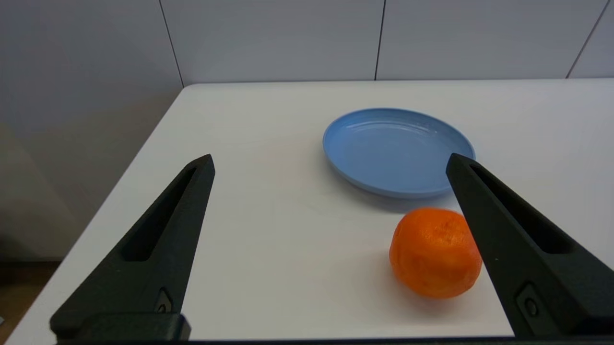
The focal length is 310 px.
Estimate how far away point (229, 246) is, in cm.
32.7
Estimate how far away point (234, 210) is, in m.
0.366
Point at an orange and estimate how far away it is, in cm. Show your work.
Position in the image: (435, 260)
Edge pixels: (414, 210), (451, 297)
Span in the image = √((451 − 414)² + (297 − 210)²) = 95 px
Actual span ≈ 7.6 cm
Distance from the camera = focal length × actual span ÷ span in the image = 310 × 7.6 ÷ 95 = 24.8 cm
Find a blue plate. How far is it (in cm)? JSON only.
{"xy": [391, 146], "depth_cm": 45.0}
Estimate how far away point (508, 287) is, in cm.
8.4
